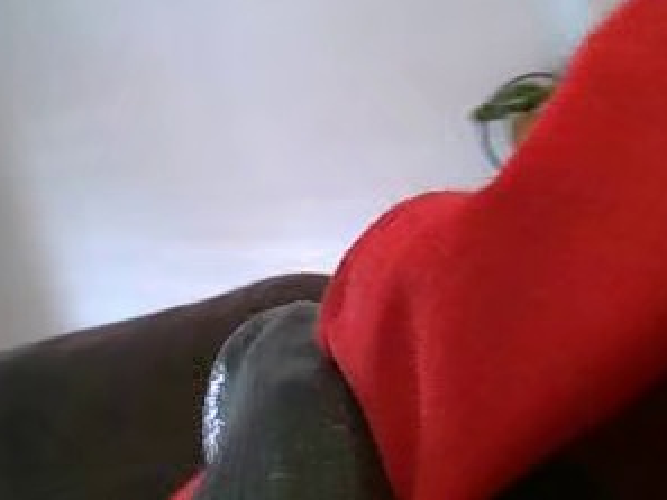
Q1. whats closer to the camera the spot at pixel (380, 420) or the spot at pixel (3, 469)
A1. The spot at pixel (380, 420)

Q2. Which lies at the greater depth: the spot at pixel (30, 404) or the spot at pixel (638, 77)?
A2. The spot at pixel (30, 404)

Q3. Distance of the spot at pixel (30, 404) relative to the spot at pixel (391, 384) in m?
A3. 0.844 m

